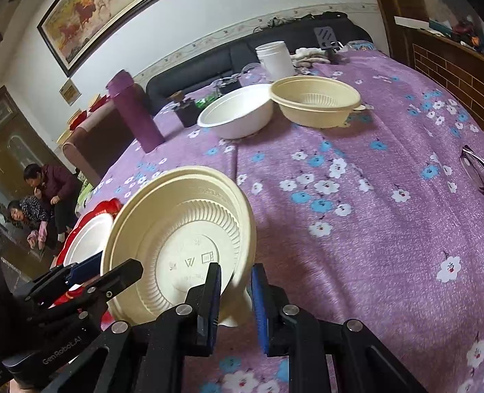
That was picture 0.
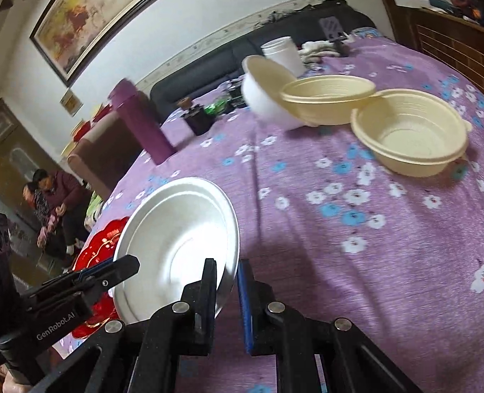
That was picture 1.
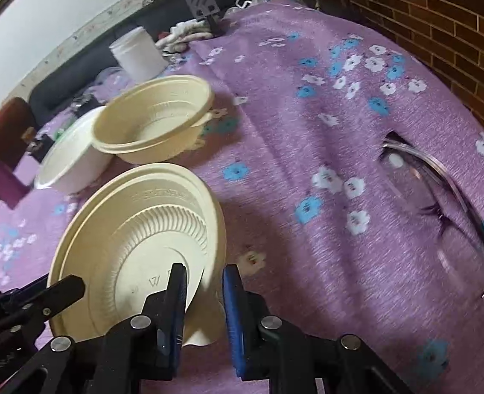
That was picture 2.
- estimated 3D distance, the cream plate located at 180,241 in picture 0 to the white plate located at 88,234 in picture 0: 8.7 in
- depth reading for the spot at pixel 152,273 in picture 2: 7.1 in
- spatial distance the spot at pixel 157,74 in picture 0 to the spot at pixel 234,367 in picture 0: 84.7 in
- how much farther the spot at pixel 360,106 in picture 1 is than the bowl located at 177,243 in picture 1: 1.2 in
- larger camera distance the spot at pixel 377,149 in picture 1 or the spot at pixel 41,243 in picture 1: The spot at pixel 41,243 in picture 1
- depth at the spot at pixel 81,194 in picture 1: 69.1 in
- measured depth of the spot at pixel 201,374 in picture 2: 5.3 in
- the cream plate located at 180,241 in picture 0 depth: 7.4 in
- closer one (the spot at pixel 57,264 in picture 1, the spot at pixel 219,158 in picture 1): The spot at pixel 219,158 in picture 1
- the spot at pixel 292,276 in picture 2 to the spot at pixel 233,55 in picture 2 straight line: 14.9 in
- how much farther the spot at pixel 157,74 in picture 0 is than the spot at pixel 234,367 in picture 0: 59.6 in
